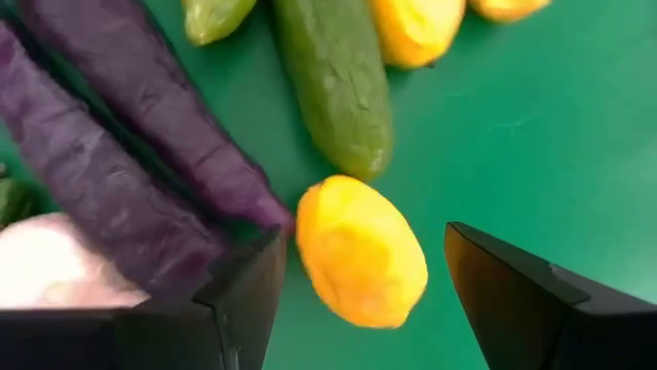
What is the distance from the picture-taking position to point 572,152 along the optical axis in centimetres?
20.9

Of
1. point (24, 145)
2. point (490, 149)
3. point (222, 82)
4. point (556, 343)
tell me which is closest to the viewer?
point (556, 343)

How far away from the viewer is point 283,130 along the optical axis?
0.17 meters

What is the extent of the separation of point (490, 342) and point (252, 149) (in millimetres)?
122

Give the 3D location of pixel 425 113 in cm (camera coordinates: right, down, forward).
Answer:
(5.4, -4.0, 18.5)

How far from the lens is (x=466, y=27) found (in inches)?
7.68

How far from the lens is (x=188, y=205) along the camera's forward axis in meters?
0.14

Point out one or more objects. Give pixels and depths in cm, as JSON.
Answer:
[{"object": "eggplants", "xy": [122, 185], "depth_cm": 12.4}]

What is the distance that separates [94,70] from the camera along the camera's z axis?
12.4cm

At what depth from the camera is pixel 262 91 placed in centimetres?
16.6

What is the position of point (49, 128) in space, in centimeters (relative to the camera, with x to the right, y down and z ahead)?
(-10.2, -2.1, 12.2)

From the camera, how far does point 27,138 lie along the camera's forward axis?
0.12 metres

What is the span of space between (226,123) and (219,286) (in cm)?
10.8

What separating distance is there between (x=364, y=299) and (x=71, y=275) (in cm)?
10.5

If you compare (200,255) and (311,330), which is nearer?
(200,255)

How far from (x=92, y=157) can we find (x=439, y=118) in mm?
165

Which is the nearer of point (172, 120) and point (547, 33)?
point (172, 120)

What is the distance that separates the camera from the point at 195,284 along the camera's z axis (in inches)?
2.66
